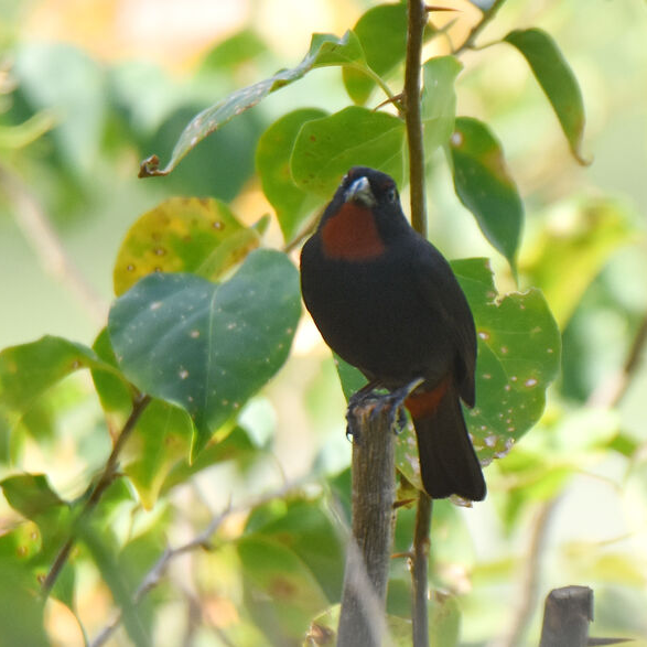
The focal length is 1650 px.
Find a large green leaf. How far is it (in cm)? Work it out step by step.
Position in the image: (497, 366)
Edges: (418, 481), (535, 291)
Size in the image = sqrt((535 - 418)**2 + (481 - 291)**2) = 223 px
True size ~ 8.0 cm
Depth = focal length * true size / size in the image = 1650 * 8.0 / 223 = 59.2 cm
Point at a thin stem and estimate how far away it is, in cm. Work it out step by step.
Position in the image: (96, 491)
Edges: (43, 592), (147, 396)
Size in the image = sqrt((147 - 43)**2 + (592 - 396)**2) = 222 px
True size ~ 7.6 cm
Depth = focal length * true size / size in the image = 1650 * 7.6 / 222 = 56.5 cm
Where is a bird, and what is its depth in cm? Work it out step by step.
Position in the image: (399, 322)
Edges: (340, 186), (475, 500)
Size in the image = sqrt((475 - 340)**2 + (500 - 186)**2) = 342 px
True size ~ 13.2 cm
Depth = focal length * true size / size in the image = 1650 * 13.2 / 342 = 63.7 cm
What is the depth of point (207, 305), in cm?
53.4
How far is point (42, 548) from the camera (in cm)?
58.3
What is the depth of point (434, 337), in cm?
63.0
